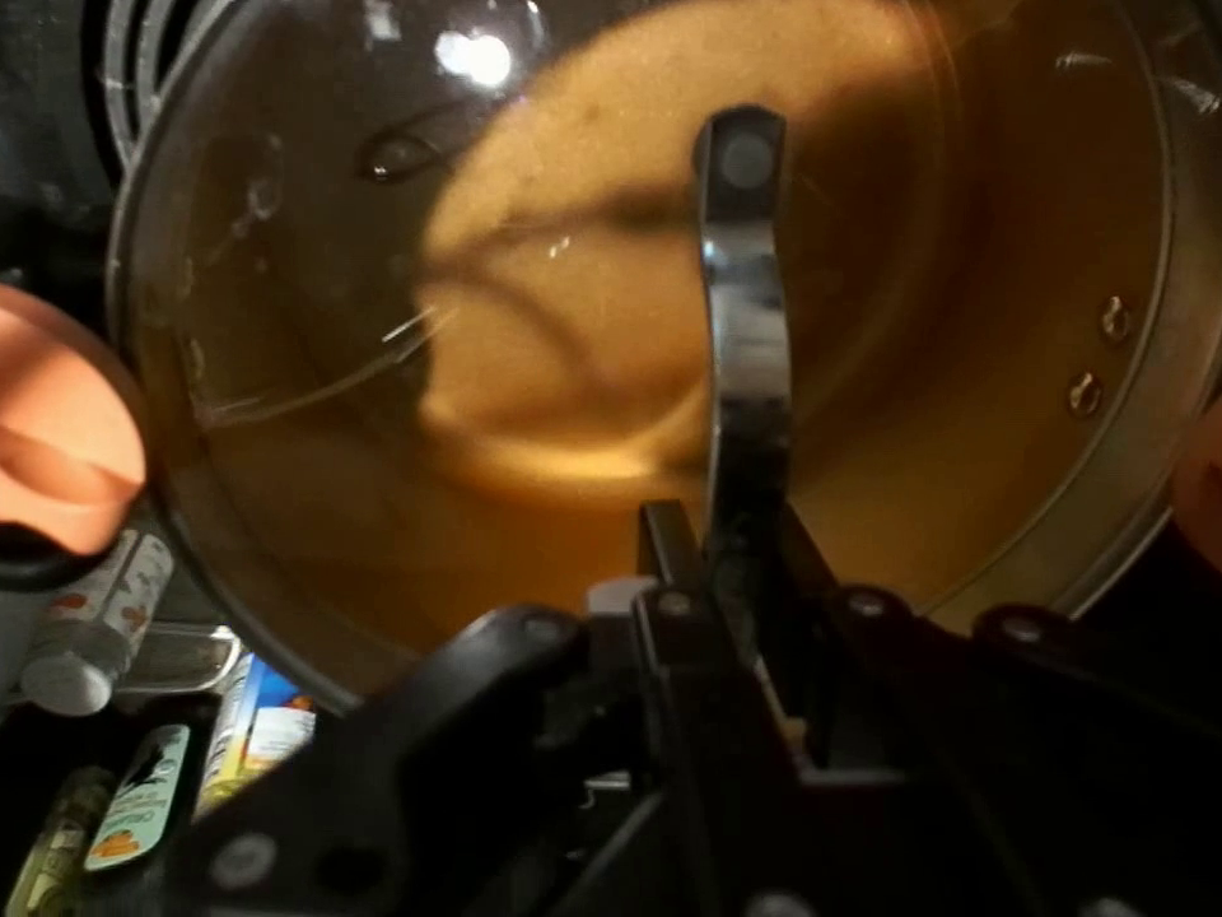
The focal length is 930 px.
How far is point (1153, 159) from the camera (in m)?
0.193
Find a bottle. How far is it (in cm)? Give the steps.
Location: (93, 625)
Endpoints: (51, 711), (140, 533)
Apparent span = √((140 − 51)² + (711 − 533)²) = 199 px
True span ≈ 9.5 cm
Distance = focal length × true span ÷ apparent span = 930 × 9.5 ÷ 199 = 44.4 cm
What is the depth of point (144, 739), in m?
0.571
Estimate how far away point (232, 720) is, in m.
0.487
